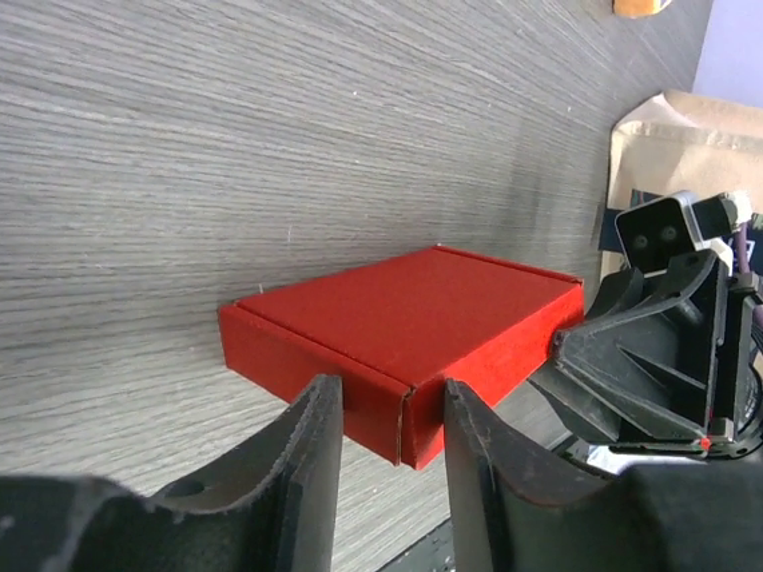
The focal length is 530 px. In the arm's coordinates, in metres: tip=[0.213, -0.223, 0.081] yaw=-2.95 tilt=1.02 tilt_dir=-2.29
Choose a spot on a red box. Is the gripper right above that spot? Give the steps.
Red box: pixel (406, 324)
Spot straight below the gripper: (239, 335)
Error right in the image ≈ 0.024 m
Error up in the image ≈ 0.011 m
Image right, in the arm's axes = (cos(yaw), sin(yaw)) = (cos(-2.95), sin(-2.95)) = (-0.982, -0.190)
Image up, in the arm's axes = (-sin(yaw), cos(yaw)) = (0.190, -0.982)
Move = error right × image right + error up × image up = 0.024 × (-0.982, -0.190) + 0.011 × (0.190, -0.982) = (-0.021, -0.015) m
New position = tip + move = (0.213, -0.223) + (-0.021, -0.015) = (0.192, -0.238) m
Distance to move = √((-0.021)² + (-0.015)²) = 0.026 m
Lined up (within 0.02 m)? 0.026 ≥ 0.02, so no
